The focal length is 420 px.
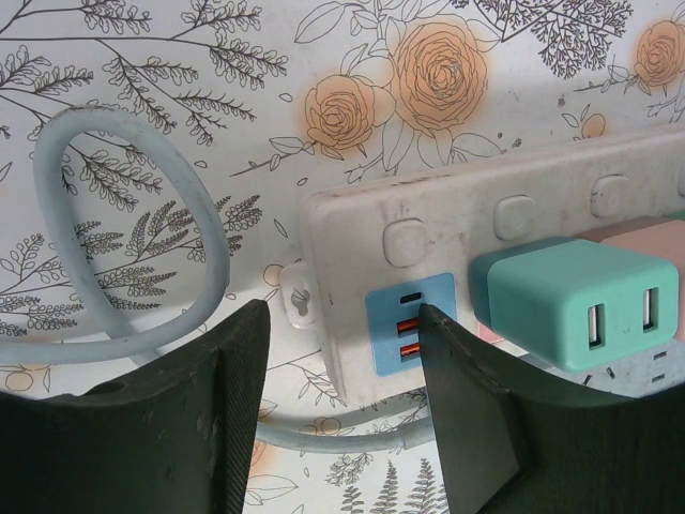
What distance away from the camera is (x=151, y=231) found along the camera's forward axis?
14.8cm

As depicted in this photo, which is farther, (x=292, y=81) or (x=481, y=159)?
(x=481, y=159)

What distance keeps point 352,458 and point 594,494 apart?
0.549ft

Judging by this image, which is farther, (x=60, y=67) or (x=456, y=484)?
(x=60, y=67)

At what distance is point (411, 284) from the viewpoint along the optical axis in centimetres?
14.4

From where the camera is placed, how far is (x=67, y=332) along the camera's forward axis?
149 millimetres

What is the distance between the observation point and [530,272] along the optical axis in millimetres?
125

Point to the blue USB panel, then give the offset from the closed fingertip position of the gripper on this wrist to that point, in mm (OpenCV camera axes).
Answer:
(399,318), offset (20, 2, -3)

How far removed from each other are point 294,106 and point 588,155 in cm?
10.7

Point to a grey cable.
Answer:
(64, 214)

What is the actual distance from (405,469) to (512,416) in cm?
16.8

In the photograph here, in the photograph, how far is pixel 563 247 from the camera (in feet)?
0.454

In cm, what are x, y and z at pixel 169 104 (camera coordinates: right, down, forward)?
(-5.6, -5.1, 13.8)

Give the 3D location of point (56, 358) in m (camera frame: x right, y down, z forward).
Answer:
(-0.101, 0.036, 0.149)

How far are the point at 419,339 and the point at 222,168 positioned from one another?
0.091 m

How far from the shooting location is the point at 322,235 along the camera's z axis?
13.3 centimetres

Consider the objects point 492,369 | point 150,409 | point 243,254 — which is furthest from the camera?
point 243,254

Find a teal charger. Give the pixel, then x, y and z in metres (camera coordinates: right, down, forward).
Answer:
[583, 305], at (0.065, 0.013, 0.110)

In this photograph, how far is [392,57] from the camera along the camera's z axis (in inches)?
6.01

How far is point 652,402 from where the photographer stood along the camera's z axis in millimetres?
39
